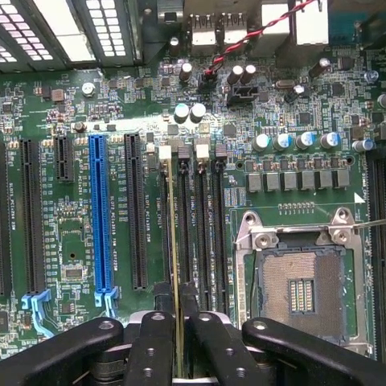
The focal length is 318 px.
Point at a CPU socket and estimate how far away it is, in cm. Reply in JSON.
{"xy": [302, 285], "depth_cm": 18.7}
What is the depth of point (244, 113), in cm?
19.0
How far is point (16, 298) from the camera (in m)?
0.190
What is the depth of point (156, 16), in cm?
17.1
